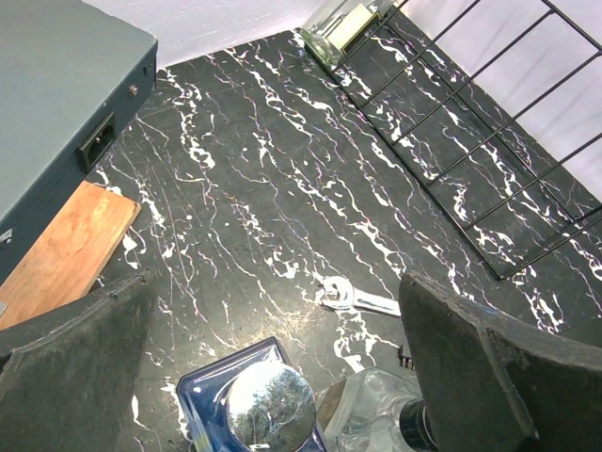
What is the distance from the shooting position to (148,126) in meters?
0.572

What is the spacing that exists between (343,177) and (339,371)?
0.902 ft

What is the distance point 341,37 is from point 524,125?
14.40 inches

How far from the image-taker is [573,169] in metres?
0.716

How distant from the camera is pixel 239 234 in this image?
523mm

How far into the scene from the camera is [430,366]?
12.1cm

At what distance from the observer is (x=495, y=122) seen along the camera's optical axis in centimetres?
73.6

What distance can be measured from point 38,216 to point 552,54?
0.781 meters

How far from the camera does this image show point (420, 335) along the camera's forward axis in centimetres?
12.8

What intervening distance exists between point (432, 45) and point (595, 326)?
0.748 metres

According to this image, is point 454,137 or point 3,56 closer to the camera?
point 3,56

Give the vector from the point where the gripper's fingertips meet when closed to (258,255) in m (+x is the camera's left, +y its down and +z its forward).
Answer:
(0.046, 0.019, 0.366)

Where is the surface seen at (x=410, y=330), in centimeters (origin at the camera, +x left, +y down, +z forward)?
(-3.7, 3.5, 13.8)

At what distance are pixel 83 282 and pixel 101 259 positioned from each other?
3.2 centimetres

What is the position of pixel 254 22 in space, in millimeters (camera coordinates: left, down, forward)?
(80, -346, 689)

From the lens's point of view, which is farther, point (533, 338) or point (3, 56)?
point (3, 56)

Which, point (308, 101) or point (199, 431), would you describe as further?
point (308, 101)

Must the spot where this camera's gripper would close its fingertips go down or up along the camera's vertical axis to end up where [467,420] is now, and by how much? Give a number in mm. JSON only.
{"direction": "down", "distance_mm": 27}

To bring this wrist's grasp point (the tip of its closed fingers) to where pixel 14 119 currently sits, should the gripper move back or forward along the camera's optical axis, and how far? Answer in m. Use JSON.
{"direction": "forward", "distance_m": 0.043}

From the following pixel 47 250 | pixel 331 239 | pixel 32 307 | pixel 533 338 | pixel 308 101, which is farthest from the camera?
pixel 308 101

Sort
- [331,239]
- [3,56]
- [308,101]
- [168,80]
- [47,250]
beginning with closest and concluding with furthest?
1. [3,56]
2. [47,250]
3. [331,239]
4. [168,80]
5. [308,101]

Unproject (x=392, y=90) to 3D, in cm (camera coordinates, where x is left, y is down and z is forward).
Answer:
(-15.9, -23.5, 71.9)

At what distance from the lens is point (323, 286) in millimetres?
514

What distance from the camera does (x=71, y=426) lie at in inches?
3.41

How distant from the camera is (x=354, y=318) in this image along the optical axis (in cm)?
50.3

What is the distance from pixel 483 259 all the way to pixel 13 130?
572 millimetres

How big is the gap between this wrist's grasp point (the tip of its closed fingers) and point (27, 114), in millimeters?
154
